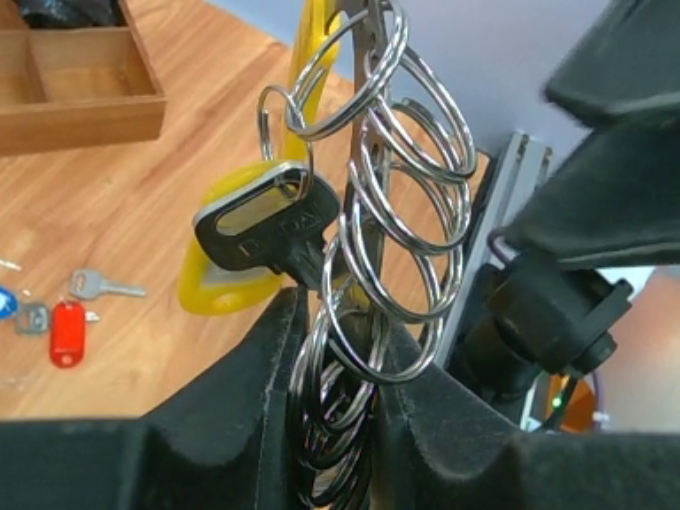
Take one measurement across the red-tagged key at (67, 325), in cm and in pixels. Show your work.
Real size ≈ 4.5 cm
Opposite edges: (65, 367), (69, 302)
Size in the image = √((69 - 65)² + (367 - 302)²) = 65 px
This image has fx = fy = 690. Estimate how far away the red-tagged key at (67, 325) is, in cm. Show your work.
Depth = focal length × real size / size in the image = 690 × 4.5 / 65 = 47.8 cm
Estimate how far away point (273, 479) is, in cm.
7.3
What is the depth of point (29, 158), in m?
0.543
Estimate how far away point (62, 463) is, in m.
0.034
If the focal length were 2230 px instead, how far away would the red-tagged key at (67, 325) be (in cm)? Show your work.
Depth = focal length × real size / size in the image = 2230 × 4.5 / 65 = 154.4 cm
